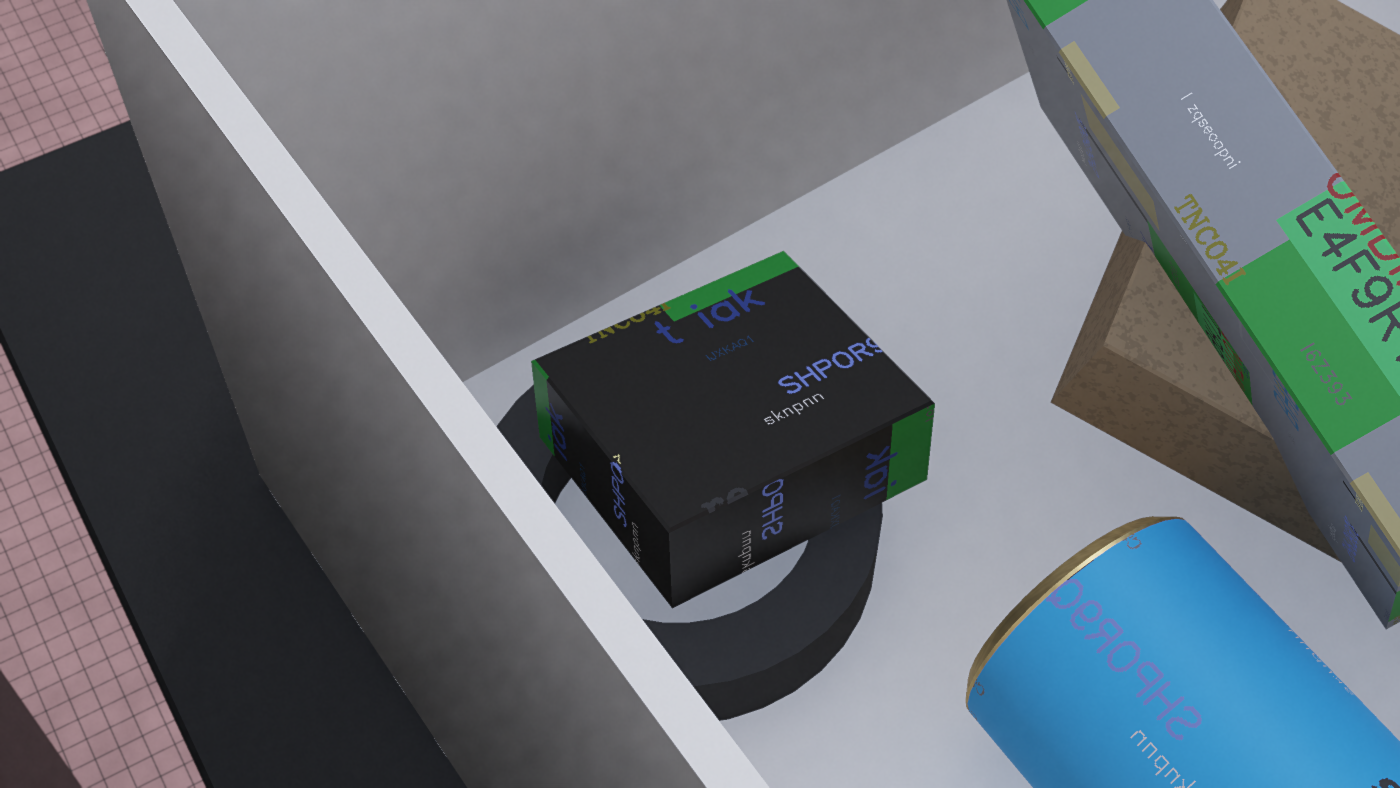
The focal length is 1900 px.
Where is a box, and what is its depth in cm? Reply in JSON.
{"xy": [731, 424], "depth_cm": 48.8}
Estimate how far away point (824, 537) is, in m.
0.516
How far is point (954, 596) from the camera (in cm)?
53.3
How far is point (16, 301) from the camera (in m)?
0.598
